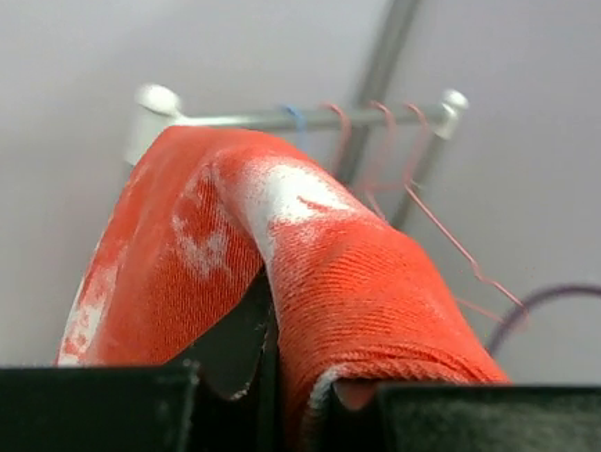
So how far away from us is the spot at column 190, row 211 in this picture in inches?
5.6 inches
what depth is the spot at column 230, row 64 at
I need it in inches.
26.9 inches
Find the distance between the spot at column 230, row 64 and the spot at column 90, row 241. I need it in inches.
11.6 inches
